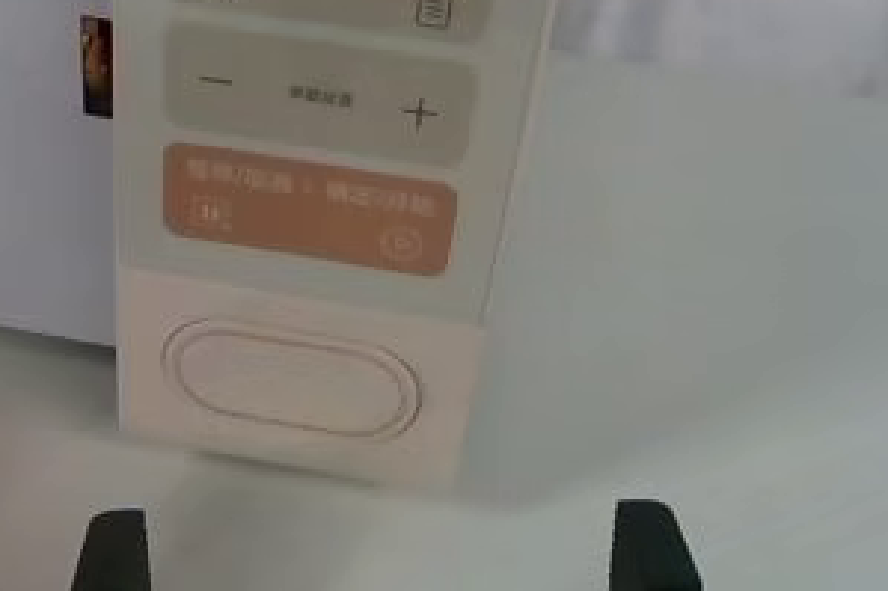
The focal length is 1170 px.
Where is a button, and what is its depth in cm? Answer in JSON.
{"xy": [289, 387], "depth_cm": 26.3}
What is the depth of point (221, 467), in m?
0.29
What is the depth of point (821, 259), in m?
0.40
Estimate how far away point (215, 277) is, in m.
0.25
